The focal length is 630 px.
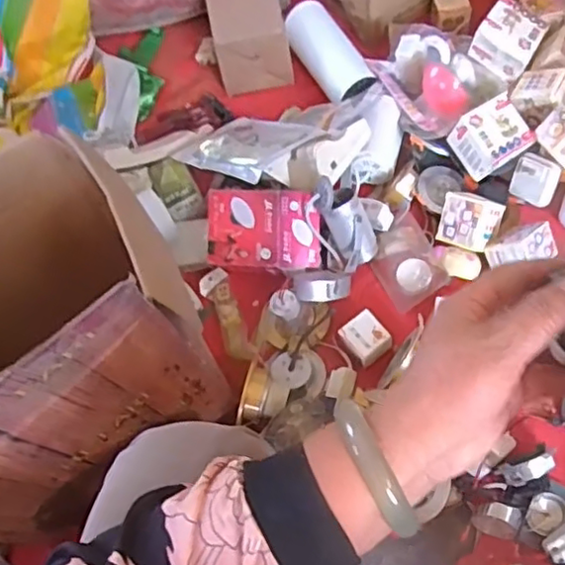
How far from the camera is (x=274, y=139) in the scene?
3.072ft

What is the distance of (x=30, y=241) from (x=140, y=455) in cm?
42.7

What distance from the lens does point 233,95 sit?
111.7cm

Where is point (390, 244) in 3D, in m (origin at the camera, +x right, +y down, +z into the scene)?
(0.162, -0.046, 0.932)

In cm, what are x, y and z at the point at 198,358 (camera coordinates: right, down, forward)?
(-8.6, 9.0, 70.1)

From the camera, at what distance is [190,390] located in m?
0.718

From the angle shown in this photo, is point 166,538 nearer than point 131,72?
Yes

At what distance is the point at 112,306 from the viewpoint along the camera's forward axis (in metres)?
0.487

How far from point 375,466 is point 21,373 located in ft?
0.920

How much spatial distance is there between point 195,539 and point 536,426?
0.642 metres

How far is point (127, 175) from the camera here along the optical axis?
3.223 ft

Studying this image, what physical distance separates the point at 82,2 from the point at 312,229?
0.521 m

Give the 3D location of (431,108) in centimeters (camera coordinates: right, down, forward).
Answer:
(22.0, -23.5, 94.1)

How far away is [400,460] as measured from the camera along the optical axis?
0.279m

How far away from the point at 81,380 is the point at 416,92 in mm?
704

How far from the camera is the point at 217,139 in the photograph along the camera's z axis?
1.002 m

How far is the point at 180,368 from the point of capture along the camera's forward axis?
2.208ft

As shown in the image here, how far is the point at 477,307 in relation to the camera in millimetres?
308

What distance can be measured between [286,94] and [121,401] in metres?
0.655
